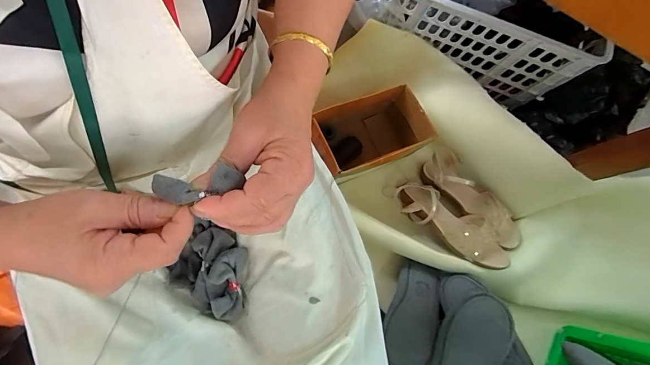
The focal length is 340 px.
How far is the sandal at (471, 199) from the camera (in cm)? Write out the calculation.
Endpoints: (425, 162), (521, 242)
Real size ≈ 28.4 cm
Size in pixels = √((521 − 425)² + (242 − 162)²) = 125 px
Depth = focal length × real size / size in pixels = 340 × 28.4 / 125 = 77.2 cm
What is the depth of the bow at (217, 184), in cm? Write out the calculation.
Endpoints: (154, 193), (244, 174)
Real size ≈ 6.6 cm
Size in pixels = √((244 − 154)² + (193 − 174)²) = 92 px
Depth = focal length × real size / size in pixels = 340 × 6.6 / 92 = 24.4 cm
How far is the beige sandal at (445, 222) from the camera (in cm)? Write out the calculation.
Endpoints: (401, 185), (501, 269)
Real size ≈ 27.9 cm
Size in pixels = √((501 − 401)² + (269 − 185)²) = 131 px
Depth = focal length × real size / size in pixels = 340 × 27.9 / 131 = 72.4 cm
